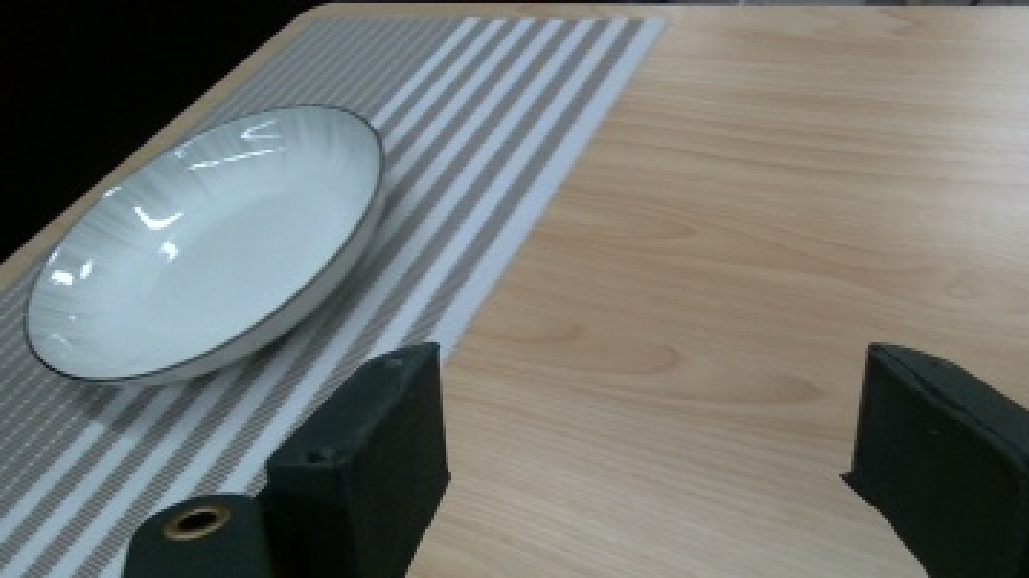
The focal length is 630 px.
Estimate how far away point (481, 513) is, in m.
0.209
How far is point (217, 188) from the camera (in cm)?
34.7
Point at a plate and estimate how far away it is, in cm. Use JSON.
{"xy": [217, 245], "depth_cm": 33.3}
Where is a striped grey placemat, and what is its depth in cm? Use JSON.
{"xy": [484, 93], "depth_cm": 36.3}
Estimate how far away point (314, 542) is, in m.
0.069
